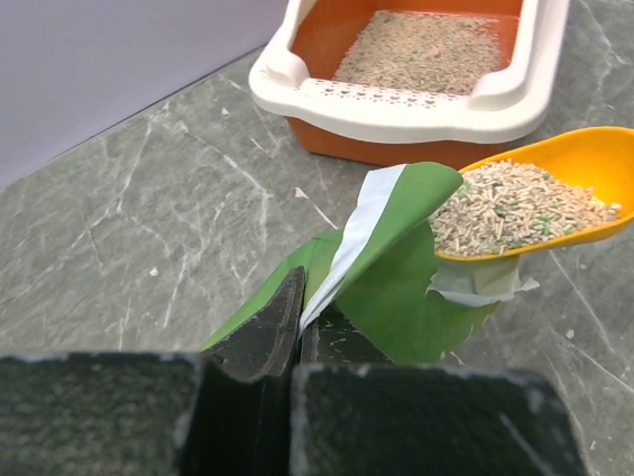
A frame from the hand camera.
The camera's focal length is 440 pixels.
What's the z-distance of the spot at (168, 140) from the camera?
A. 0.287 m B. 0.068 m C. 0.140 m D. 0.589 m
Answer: D
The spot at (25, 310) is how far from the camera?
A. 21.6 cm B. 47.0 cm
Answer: B
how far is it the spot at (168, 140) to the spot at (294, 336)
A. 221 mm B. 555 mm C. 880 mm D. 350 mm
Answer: B
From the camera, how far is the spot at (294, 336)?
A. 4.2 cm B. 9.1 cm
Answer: B
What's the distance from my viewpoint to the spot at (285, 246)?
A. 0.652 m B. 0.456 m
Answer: B
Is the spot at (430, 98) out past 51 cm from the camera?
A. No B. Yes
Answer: A
